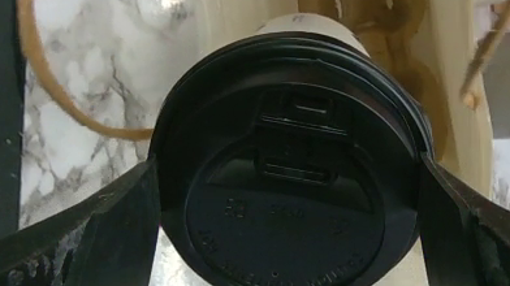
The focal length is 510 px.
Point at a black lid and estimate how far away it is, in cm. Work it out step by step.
Location: (288, 144)
Edges: (152, 146), (416, 190)
Apparent size = sqrt((416 - 152)**2 + (190 - 146)**2) = 268 px
Actual size ~ 7.6 cm
Distance = focal length * actual size / apparent size = 510 * 7.6 / 268 = 14.5 cm
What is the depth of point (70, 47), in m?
0.396
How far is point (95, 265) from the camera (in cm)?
9.9
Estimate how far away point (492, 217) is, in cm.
9.9
